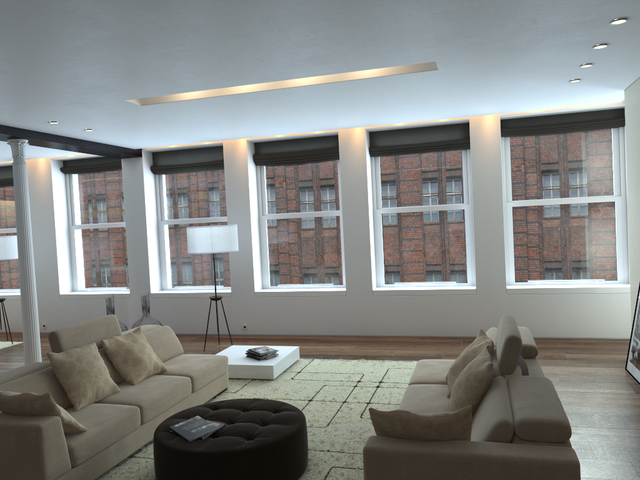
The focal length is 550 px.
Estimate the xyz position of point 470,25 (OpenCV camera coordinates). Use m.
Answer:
(1.03, -1.46, 3.77)

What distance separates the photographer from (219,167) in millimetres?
8850

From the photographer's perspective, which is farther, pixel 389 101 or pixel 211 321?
pixel 211 321

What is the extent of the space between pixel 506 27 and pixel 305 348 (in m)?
4.94

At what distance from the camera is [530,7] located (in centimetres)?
349

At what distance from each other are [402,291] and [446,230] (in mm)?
1096

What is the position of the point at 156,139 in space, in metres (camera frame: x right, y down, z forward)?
(-2.34, -1.44, 7.94)

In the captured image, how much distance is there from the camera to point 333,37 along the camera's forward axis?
386cm

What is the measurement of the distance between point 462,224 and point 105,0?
5.98 meters

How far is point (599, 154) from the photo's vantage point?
747 cm

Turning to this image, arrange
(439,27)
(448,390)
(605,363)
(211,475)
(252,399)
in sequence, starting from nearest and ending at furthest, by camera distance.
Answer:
(211,475)
(439,27)
(448,390)
(252,399)
(605,363)

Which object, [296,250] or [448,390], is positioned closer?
[448,390]

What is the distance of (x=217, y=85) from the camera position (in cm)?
505

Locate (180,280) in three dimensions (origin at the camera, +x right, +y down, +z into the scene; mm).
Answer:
(-2335, 674, 9265)

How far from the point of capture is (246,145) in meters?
8.46

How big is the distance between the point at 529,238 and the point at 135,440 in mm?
5781

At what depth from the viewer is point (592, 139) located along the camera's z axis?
7.48 m

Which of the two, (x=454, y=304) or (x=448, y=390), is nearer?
(x=448, y=390)

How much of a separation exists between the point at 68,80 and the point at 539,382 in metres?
4.25

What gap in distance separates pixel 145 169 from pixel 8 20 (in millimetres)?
5874

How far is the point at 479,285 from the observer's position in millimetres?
7615

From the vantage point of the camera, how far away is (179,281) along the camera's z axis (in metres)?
9.27

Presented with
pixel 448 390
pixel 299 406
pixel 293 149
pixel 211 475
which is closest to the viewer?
pixel 211 475
